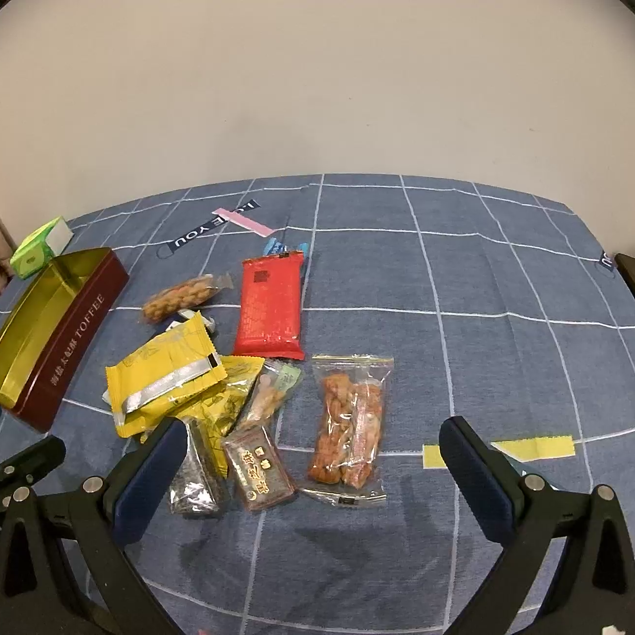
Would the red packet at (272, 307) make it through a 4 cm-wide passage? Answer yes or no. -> no
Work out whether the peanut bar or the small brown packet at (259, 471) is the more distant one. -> the peanut bar
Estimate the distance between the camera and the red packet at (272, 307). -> 25.2 cm
